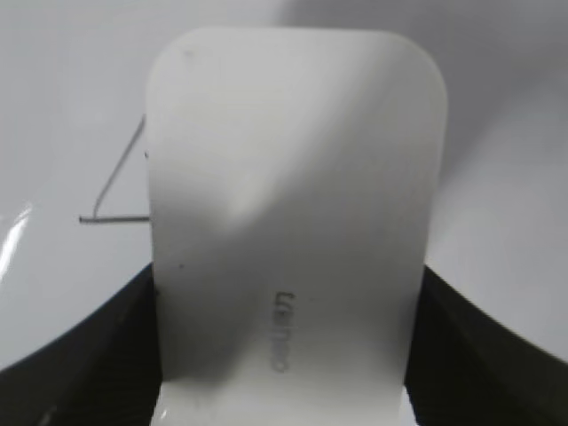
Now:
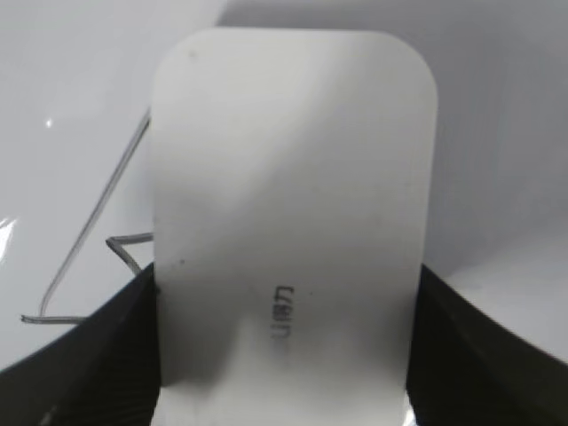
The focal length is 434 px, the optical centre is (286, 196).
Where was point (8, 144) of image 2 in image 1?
[70, 95]
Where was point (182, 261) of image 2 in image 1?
moved
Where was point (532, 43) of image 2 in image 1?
[445, 18]
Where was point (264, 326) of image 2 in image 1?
moved
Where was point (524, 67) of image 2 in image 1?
[439, 35]
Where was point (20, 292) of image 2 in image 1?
[71, 212]
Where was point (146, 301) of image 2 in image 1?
on the gripper
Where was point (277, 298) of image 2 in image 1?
moved
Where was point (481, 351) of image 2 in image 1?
on the gripper
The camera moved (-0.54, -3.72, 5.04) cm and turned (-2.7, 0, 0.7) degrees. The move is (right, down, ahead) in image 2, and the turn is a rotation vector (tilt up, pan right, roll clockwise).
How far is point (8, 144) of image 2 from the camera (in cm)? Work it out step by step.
In image 1: (70, 95)
Lens distortion: small
Without the rotation = (70, 95) rotated by (2.7, 0, -0.7) degrees = (66, 76)
Parallax in y = 76 - 144 = -68 px
Pixels from centre = 76 - 196 = -120 px
Depth = (focal length · move down - pixels from centre · move ahead) / parallax = (434 · (-3.72) - (-120) · 5.04) / (-68) = (-1614.48 - (-604.8)) / (-68) = -1009.68 / (-68) = 14.8 cm
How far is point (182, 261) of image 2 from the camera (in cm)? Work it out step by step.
In image 1: it moved, so can't triangulate
Depth ≈ 9.7 cm
